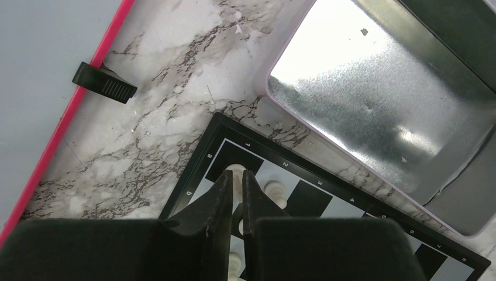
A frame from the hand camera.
Teleop check — nudging the hand 200 mm forward, would it still be short of the grey tray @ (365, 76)?
nope

Fingertips: closer than 30 mm to the cream-white pawn @ (274, 189)?
nope

How far in the gripper's pointing direction does the board @ (321, 195) lie beyond the fingertips? Give it in millimetres. Tell me briefly.
About 13 mm.

need to line the fingers up with the board @ (321, 195), which way, left or right? Answer in a sentence.
The answer is right.

Is the gripper more to the left than the grey tray is?
yep

